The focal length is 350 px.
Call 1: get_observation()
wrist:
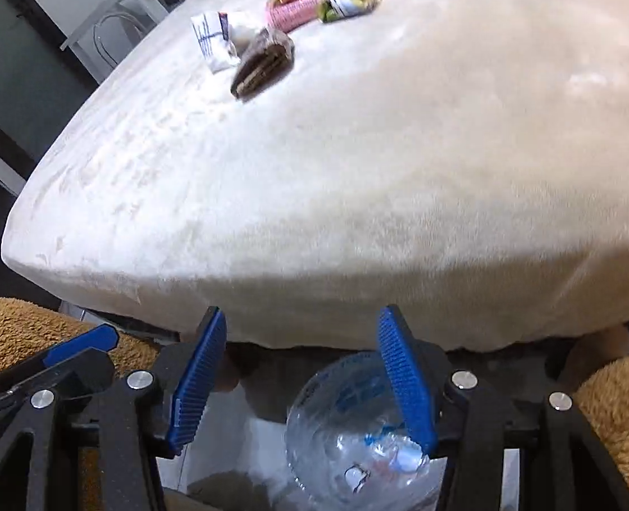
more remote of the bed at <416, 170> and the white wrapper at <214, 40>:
the white wrapper
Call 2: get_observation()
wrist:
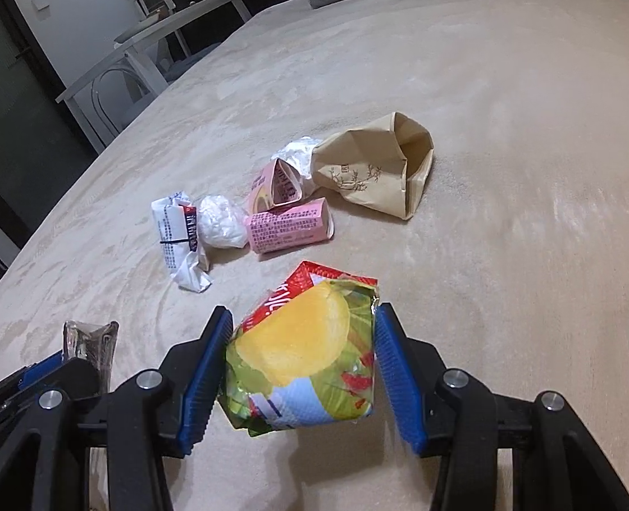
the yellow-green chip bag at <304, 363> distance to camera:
10 cm
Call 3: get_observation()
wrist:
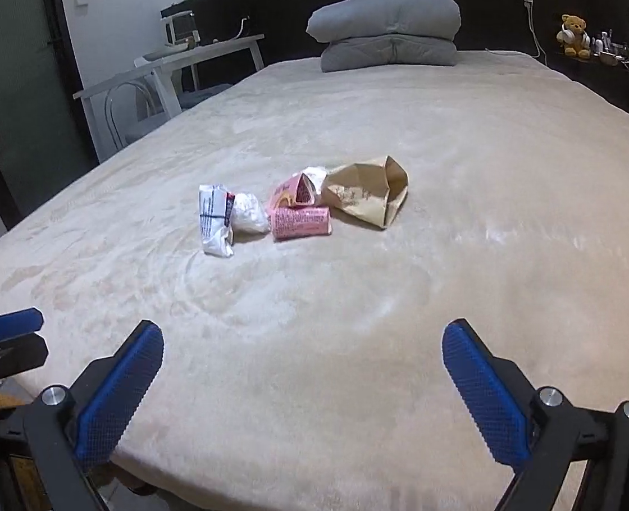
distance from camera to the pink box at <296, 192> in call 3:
38 cm
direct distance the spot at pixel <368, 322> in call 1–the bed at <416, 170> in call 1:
11 cm
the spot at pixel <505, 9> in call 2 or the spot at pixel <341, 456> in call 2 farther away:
the spot at pixel <505, 9> in call 2
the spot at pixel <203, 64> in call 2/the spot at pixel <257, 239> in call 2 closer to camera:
the spot at pixel <257, 239> in call 2
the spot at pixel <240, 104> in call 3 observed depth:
105 cm
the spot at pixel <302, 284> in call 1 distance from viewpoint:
21 cm
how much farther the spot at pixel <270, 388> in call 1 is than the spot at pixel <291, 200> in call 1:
47 cm
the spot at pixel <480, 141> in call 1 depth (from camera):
16 cm
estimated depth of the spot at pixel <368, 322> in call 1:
24 cm
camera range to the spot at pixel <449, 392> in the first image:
8 cm
